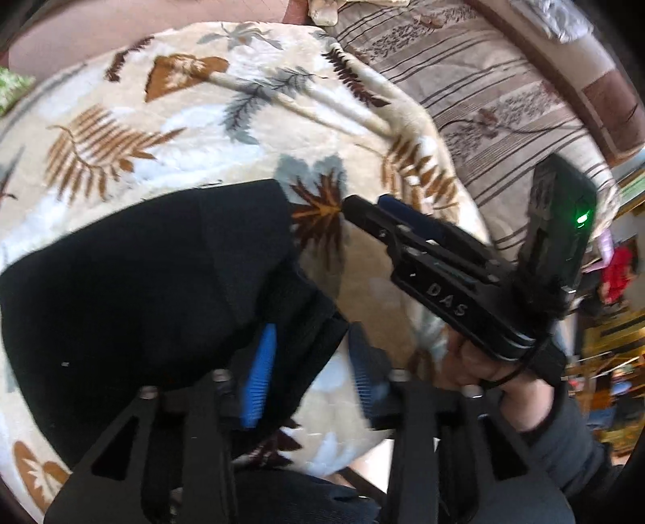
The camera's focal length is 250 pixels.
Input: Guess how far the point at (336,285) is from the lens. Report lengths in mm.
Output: 199 millimetres.
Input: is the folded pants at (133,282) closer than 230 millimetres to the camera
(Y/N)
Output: Y.
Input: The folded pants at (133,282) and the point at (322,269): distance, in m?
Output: 0.139 metres.
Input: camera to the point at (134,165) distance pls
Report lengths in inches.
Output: 6.5 inches.
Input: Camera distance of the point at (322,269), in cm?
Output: 20.0 centimetres.
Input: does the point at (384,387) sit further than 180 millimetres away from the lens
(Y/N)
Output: N.
